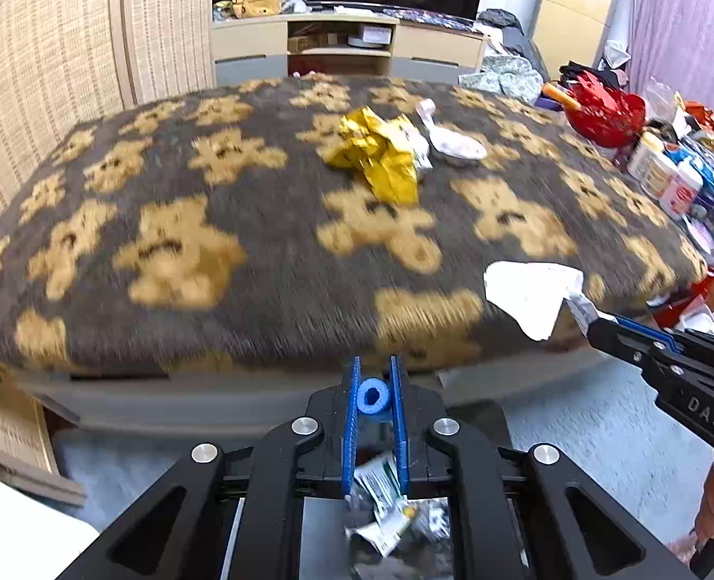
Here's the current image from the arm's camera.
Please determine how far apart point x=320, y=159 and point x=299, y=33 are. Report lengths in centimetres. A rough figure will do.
Estimated: 143 cm.
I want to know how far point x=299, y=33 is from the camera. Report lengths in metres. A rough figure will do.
Maybe 1.20 m.
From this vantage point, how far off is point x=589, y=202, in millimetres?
It's 327 mm away.
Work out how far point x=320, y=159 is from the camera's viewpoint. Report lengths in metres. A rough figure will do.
I'd estimate 0.32 m.
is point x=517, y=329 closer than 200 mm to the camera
no
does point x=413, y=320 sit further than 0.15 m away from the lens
yes
